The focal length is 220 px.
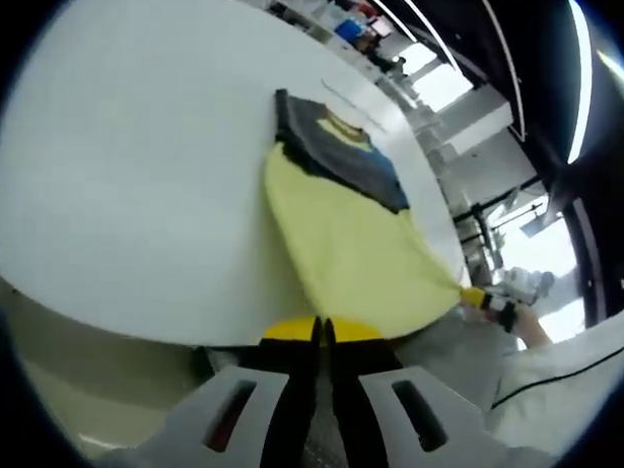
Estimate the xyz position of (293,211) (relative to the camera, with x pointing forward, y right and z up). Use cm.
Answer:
(22.9, -1.9, 2.4)

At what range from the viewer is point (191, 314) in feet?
0.450

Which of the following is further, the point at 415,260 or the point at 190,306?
the point at 415,260

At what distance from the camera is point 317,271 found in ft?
0.690

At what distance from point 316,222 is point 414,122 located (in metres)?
2.656

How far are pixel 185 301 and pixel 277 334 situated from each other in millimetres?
92

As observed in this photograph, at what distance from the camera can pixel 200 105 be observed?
209mm

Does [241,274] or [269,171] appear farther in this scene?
[269,171]

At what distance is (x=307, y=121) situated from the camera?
0.325 metres

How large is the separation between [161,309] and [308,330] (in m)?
0.113

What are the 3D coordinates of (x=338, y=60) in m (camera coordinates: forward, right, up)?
(0.781, 0.117, 0.829)

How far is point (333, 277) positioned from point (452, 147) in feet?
13.538

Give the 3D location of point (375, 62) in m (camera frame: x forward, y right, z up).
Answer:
(1.954, 0.769, 2.117)

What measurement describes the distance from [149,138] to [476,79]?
22.682ft

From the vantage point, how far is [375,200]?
35.8 centimetres

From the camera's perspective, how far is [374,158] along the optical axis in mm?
424

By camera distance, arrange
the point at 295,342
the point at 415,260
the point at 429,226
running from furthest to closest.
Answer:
1. the point at 429,226
2. the point at 415,260
3. the point at 295,342

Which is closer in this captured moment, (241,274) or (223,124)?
(241,274)

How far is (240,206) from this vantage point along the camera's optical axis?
20.3 centimetres

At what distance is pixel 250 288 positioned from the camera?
0.178 meters

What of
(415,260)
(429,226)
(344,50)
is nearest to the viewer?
(415,260)

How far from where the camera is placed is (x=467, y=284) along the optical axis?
0.656 meters

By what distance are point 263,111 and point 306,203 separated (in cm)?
16.7
